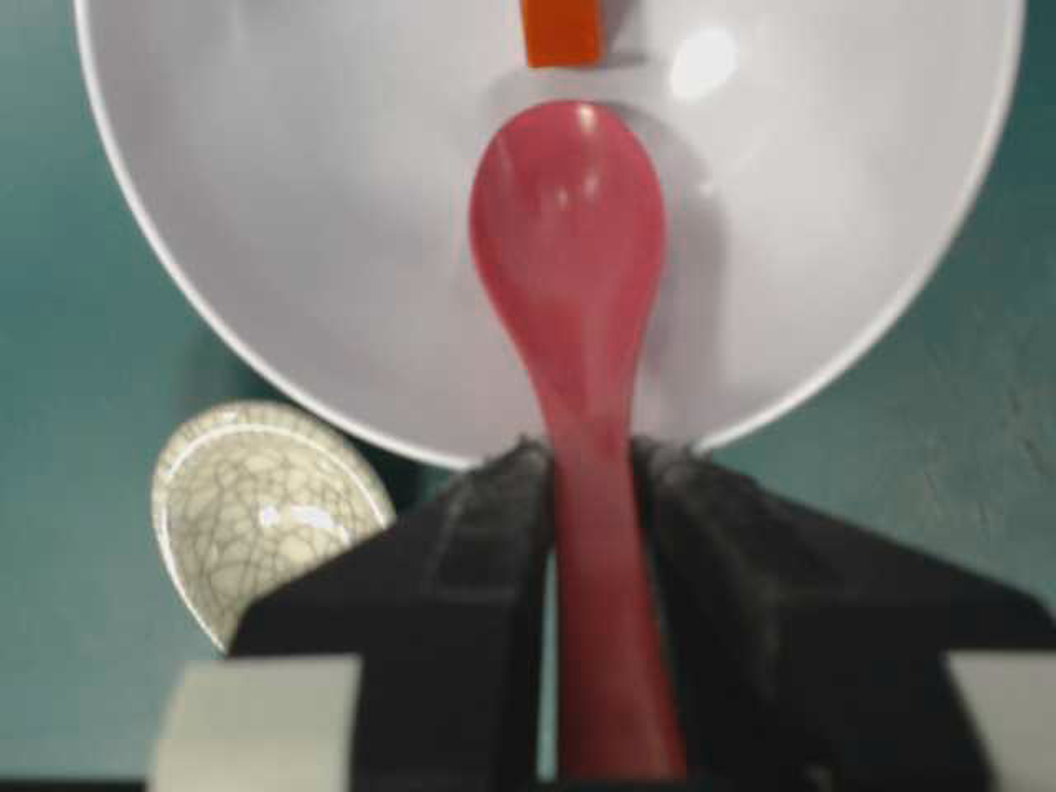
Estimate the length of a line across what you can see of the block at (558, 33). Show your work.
True size ~ 1.6 cm
Endpoints: (523, 34), (604, 32)
Size in pixels = sqrt((604 - 523)**2 + (34 - 32)**2) = 81 px
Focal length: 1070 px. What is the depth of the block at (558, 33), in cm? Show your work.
Distance = focal length * true size / size in pixels = 1070 * 1.6 / 81 = 21.1 cm
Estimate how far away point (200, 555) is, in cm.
27.9
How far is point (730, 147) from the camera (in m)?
0.220
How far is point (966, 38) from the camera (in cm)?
17.1
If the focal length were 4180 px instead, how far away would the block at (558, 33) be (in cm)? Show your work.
Distance = focal length * true size / size in pixels = 4180 * 1.6 / 81 = 82.6 cm
